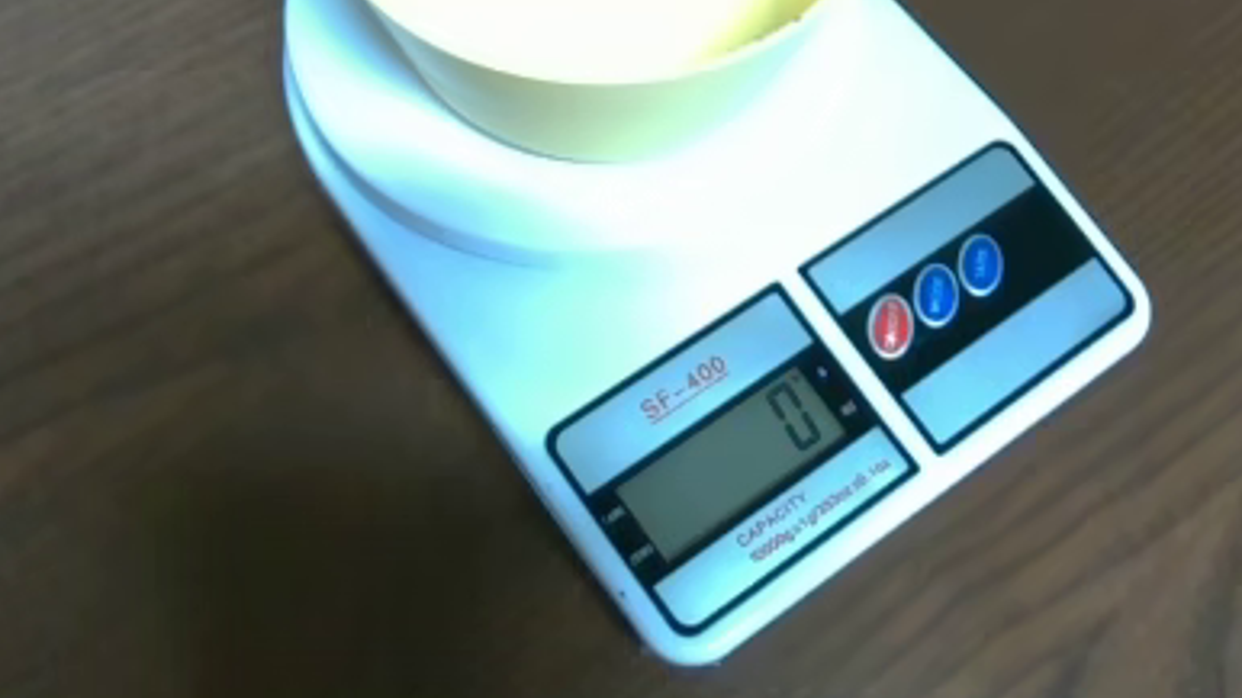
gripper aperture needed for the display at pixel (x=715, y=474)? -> 20 millimeters.
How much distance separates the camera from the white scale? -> 244 millimeters.
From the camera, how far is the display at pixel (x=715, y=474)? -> 234 millimeters.
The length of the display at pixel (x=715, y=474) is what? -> 51 millimeters.
